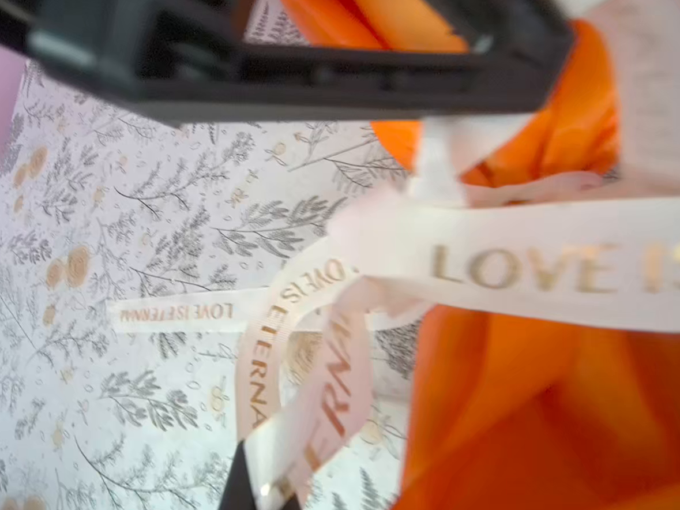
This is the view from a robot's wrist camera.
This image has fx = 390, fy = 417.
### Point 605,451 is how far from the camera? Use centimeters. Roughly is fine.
Close to 13 cm.

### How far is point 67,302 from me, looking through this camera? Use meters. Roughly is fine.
Approximately 0.32 m.

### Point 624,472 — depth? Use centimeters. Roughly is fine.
That's 13 cm.

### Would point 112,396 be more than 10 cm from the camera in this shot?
Yes.

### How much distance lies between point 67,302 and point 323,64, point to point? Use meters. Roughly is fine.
approx 0.37 m

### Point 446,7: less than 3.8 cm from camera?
No.

